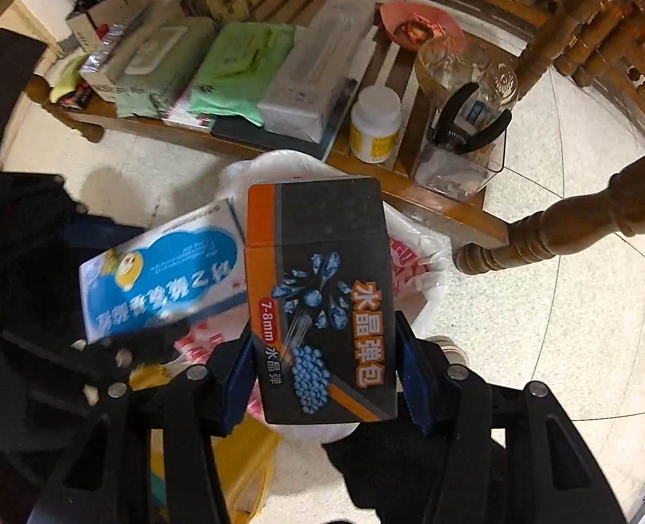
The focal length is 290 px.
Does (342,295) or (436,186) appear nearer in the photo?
(342,295)

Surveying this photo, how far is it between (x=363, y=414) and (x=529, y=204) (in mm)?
570

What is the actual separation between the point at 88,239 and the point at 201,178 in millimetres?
414

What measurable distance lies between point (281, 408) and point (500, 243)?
0.31m

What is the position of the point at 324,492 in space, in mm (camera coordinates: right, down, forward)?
(1, 450, 421)

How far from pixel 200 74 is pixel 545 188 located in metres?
0.66

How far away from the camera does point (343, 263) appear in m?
0.09

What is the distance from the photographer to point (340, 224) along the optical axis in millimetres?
94

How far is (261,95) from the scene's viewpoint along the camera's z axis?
25.6cm

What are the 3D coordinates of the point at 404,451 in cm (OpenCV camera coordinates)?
(7.9, 18.8, 22.9)

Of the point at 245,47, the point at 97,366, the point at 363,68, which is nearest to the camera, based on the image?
the point at 97,366

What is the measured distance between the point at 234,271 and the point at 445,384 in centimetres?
10.9

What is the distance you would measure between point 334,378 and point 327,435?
0.563ft

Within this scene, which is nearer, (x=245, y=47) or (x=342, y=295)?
(x=342, y=295)

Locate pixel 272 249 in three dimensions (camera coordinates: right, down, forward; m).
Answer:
(-0.017, -0.004, 0.094)

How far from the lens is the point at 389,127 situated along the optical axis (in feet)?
0.76

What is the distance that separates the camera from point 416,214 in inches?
12.48

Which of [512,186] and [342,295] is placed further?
[512,186]

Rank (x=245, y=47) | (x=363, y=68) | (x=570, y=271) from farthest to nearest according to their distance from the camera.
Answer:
(x=570, y=271) → (x=363, y=68) → (x=245, y=47)

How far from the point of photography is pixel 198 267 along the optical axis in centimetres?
13.8

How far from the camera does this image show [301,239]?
0.09m

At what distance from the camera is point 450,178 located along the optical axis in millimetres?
257

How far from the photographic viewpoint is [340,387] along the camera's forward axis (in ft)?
0.30
